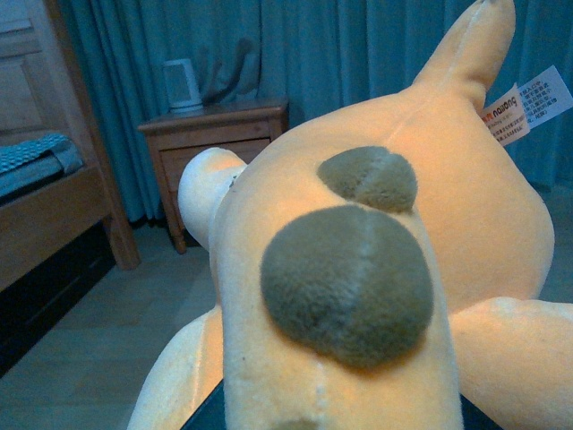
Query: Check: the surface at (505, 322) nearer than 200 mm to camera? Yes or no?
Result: yes
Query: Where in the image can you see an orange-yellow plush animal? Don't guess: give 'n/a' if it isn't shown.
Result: (359, 295)
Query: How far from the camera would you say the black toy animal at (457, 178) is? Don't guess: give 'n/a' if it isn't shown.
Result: n/a
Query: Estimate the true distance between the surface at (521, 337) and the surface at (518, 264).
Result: Somewhere around 27 mm.
